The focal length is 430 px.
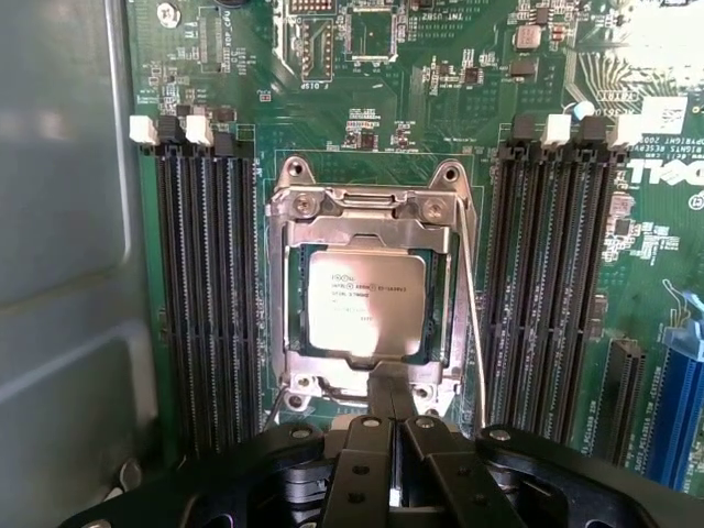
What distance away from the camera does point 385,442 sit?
0.326 ft

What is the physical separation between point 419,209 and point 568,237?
52 mm

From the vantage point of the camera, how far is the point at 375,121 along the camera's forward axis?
15.1cm

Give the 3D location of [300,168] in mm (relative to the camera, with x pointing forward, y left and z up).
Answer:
(159, 19, 37)

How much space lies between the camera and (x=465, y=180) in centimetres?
14.9

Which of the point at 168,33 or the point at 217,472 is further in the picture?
the point at 168,33

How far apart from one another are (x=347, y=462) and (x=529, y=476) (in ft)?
0.135

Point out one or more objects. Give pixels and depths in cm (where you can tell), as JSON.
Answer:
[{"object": "cpu cover", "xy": [363, 218], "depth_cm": 15.3}, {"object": "thin wire lever", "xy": [470, 296]}]

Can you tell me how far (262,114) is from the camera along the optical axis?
0.156 m

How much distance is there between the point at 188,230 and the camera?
165mm

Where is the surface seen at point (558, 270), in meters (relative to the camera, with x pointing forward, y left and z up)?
(0.152, -0.073, 0.000)

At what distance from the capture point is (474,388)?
167 millimetres

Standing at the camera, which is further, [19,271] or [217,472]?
[19,271]

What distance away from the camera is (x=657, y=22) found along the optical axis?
0.133 metres

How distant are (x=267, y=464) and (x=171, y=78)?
0.138 meters

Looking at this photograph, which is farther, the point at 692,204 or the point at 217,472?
the point at 692,204

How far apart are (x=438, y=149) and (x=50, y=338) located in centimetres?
14.0

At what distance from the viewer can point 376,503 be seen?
0.074 m
